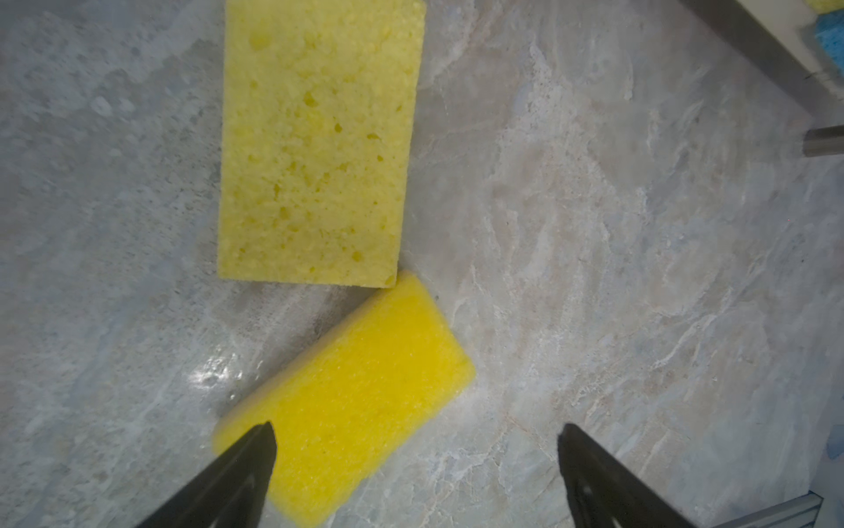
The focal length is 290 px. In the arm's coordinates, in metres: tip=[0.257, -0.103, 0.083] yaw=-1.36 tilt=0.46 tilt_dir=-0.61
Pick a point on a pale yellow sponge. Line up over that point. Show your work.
Pale yellow sponge: pixel (321, 75)
Where the gripper would land: (374, 363)
Gap right in the picture ≈ -0.019 m
Gap up in the picture ≈ 0.120 m
Picture right, in the arm's axes = (cos(yaw), sin(yaw)) = (cos(-1.36), sin(-1.36)) = (0.209, -0.978)
Picture up, in the arm's axes = (-sin(yaw), cos(yaw)) = (0.978, 0.209)
Move = gap right × picture right + gap up × picture up = -0.019 × (0.209, -0.978) + 0.120 × (0.978, 0.209) = (0.113, 0.044) m
Goal = tip + move = (0.257, -0.103) + (0.113, 0.044) = (0.370, -0.059) m
Length of the move = √(0.113² + 0.044²) = 0.121 m
Lined up before moving (within 0.02 m)? 0.121 ≥ 0.02, so no
